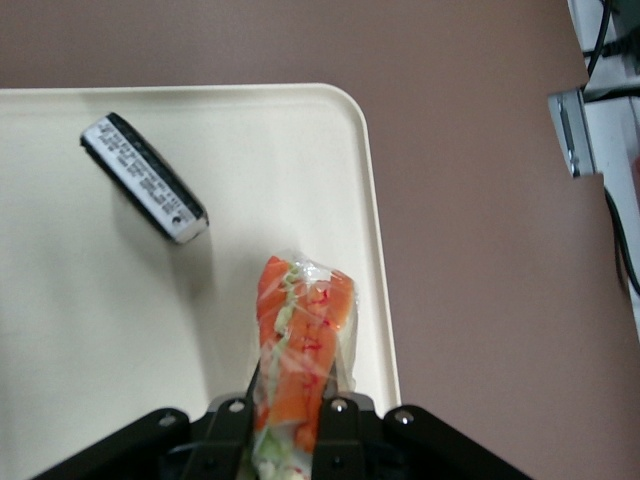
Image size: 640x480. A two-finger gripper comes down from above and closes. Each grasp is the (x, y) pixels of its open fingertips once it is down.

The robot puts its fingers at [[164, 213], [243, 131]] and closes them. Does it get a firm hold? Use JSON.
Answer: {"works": false, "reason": "finger_hits_object"}

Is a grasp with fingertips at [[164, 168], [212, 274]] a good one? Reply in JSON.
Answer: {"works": false, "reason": "finger_hits_object"}

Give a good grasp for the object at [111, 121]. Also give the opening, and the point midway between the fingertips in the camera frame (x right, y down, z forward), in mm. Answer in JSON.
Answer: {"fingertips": [[118, 213], [185, 159]], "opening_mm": 51, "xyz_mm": [-104, -33, 234]}

